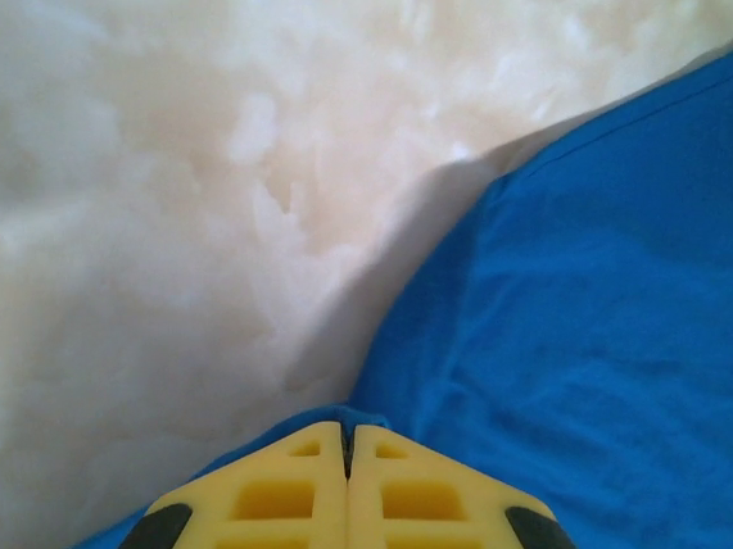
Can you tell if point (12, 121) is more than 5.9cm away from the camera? Yes.
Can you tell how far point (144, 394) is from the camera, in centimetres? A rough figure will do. 16cm.
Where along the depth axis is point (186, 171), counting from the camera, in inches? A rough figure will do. 6in.
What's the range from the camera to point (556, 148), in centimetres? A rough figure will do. 22cm.
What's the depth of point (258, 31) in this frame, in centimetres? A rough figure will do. 17cm.
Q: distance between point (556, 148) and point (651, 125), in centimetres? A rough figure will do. 6cm.
